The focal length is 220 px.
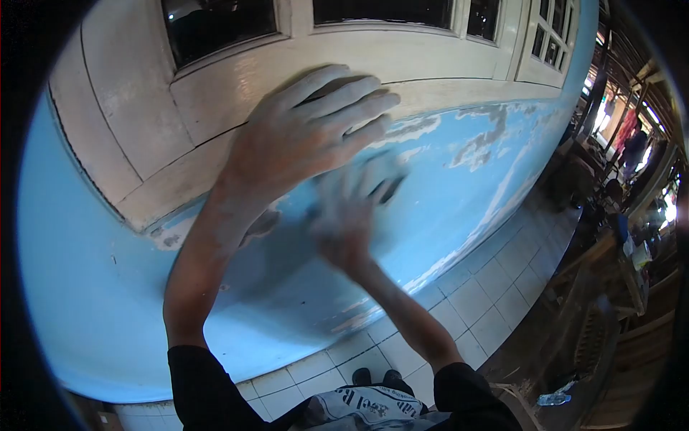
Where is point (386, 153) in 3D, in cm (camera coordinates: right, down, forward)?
(3.7, -8.3, 26.4)

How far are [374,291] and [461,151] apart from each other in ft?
0.95

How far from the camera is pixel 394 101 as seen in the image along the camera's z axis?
0.18 metres

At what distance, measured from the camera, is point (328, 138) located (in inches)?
5.75

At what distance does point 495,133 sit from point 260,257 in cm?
50.9

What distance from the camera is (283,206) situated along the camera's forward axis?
0.785 ft

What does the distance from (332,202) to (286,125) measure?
120mm

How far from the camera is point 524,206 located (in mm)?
1982

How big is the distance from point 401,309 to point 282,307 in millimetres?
270

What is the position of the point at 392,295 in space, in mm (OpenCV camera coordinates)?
(57, 119, 330)

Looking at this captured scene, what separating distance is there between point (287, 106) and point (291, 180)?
5.6cm

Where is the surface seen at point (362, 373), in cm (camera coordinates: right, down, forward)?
(3.7, 97.2, 116.4)

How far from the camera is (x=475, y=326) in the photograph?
1.31m

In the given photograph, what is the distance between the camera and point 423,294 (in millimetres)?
1455

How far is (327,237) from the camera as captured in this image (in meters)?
0.27

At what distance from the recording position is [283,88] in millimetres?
137

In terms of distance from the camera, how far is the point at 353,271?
313 millimetres
